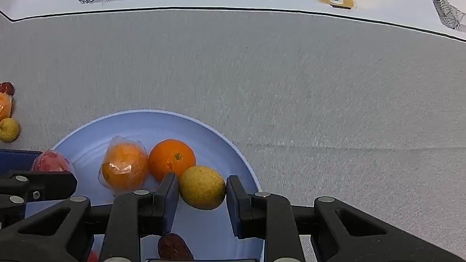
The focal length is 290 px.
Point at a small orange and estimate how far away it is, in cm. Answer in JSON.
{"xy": [170, 155], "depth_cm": 21.8}
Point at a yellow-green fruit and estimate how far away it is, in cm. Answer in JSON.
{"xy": [202, 185], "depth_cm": 13.8}
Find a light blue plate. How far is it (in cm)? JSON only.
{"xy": [206, 232], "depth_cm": 20.9}
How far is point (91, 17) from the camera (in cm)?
39.7
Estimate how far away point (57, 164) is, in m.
0.174
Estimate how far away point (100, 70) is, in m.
0.328
